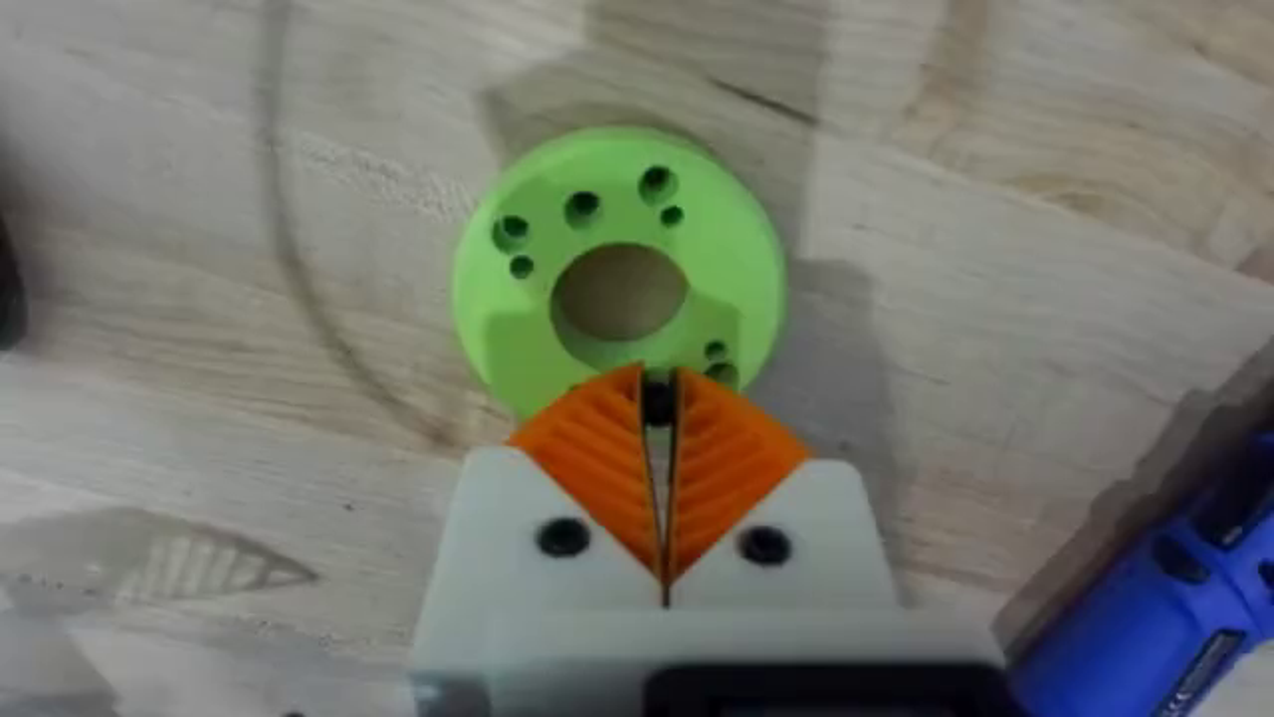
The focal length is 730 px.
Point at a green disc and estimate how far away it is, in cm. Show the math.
Pixel: (618, 186)
Endpoints: (454, 287), (778, 243)
Size in the image = √((778 − 454)² + (287 − 243)²) = 327 px
Actual size ≈ 8.3 cm
Depth = focal length × actual size ÷ size in the image = 730 × 8.3 ÷ 327 = 18.5 cm
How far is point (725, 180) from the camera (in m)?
0.178
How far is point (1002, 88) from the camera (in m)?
0.190
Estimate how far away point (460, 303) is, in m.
0.189
